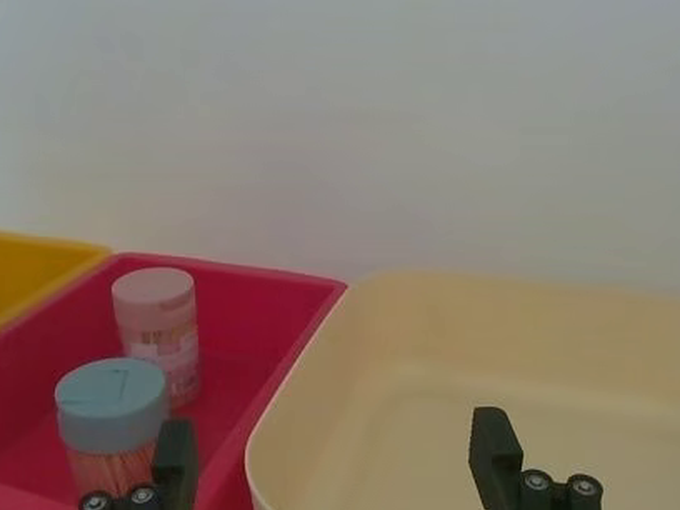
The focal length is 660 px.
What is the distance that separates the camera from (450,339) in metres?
0.46

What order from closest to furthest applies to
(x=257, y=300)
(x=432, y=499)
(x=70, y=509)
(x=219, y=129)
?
(x=70, y=509) → (x=432, y=499) → (x=257, y=300) → (x=219, y=129)

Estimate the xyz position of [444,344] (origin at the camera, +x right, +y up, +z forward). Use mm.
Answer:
(73, -63, 463)

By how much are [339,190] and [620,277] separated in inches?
8.56

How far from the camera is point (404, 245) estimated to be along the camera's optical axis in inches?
20.59

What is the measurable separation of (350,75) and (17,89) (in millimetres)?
300

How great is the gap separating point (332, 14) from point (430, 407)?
273 mm

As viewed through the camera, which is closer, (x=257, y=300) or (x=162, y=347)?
(x=162, y=347)

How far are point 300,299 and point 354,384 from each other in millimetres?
67

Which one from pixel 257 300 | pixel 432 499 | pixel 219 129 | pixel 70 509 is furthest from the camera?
pixel 219 129

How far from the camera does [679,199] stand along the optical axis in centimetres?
45.6

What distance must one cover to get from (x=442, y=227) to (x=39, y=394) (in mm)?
308

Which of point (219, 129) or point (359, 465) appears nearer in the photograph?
point (359, 465)

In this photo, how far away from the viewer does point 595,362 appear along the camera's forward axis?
1.442ft

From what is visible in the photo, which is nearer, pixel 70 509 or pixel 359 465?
pixel 70 509

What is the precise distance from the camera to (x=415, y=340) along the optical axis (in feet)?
1.53

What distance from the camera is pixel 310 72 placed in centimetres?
48.1

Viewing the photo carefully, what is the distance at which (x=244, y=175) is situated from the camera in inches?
21.02

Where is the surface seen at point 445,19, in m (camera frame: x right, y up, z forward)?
(0.068, 0.152, 0.438)

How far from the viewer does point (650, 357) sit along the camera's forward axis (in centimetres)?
42.8

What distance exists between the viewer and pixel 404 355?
46.6 centimetres

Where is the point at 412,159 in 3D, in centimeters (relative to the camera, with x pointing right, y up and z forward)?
(5.3, 7.0, 49.3)

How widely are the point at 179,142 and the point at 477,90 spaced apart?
9.43 inches
